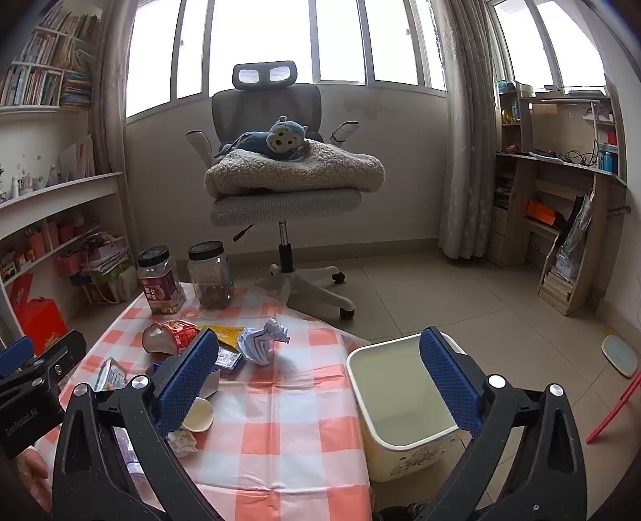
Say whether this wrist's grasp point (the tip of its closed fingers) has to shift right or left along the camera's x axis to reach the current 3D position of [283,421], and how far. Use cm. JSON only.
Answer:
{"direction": "left", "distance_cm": 5.6}

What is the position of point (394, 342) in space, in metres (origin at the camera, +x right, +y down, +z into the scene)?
(0.145, 0.158, 0.452)

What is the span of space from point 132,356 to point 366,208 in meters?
1.38

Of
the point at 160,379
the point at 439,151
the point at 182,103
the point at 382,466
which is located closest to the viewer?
the point at 160,379

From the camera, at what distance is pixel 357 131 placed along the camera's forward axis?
1.29m

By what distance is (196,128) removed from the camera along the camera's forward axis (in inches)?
45.58

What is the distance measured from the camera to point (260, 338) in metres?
0.41

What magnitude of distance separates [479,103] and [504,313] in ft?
3.69

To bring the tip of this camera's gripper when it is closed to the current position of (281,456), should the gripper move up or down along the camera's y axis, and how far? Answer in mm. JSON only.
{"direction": "down", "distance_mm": 222}

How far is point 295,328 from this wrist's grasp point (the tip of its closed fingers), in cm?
40.5

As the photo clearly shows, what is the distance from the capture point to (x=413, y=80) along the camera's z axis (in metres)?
1.19

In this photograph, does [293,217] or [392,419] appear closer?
[392,419]

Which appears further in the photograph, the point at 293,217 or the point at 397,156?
the point at 397,156

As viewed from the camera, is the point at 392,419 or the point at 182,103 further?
the point at 182,103

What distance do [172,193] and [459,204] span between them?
1.69 meters

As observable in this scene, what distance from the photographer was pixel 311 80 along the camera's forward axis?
118.9cm

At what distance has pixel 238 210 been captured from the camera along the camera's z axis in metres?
0.63

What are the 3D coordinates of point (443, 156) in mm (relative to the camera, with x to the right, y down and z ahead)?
(805, -690, 1375)

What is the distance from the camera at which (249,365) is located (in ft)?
1.38

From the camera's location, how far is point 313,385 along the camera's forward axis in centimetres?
37.3

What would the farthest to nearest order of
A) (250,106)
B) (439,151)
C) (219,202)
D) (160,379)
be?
(439,151) → (250,106) → (219,202) → (160,379)

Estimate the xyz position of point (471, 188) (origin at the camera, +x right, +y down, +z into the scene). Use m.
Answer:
(0.857, -0.420, 1.174)

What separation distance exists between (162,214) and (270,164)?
107.7 cm

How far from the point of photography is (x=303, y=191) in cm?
68.9

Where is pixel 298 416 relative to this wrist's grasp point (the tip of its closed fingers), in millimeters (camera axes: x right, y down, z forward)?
(-35, 193, 187)

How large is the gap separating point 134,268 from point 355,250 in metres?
1.43

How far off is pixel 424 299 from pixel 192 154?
1.47 meters
